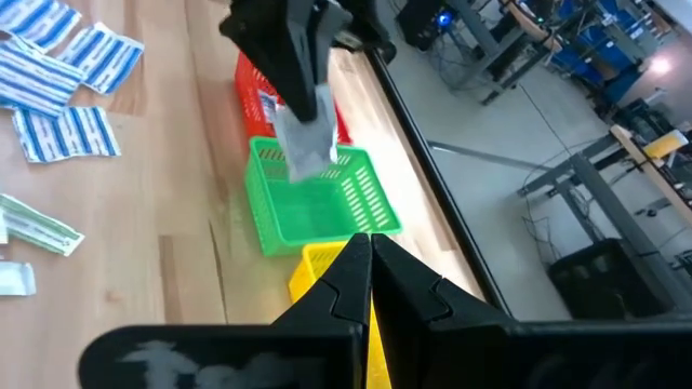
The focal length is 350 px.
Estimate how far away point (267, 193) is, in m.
0.307
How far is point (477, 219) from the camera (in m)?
2.337
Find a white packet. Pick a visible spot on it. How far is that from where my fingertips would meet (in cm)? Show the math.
Where the fingertips would meet: at (378, 250), depth ≈ 10.9 cm
White packet: at (17, 282), depth ≈ 21.9 cm
Ahead = object depth − fingertip depth = 21.9 − 10.9 = 11.0 cm
Right of the fingertips ≈ -21.6 cm
Down from the fingertips ≈ 3.9 cm
Distance = √(ahead² + right² + down²) = √(11.0² + (-21.6)² + 3.9²) = 24.6 cm
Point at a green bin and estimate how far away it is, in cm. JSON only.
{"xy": [314, 211], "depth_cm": 40.6}
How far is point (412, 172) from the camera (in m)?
0.567
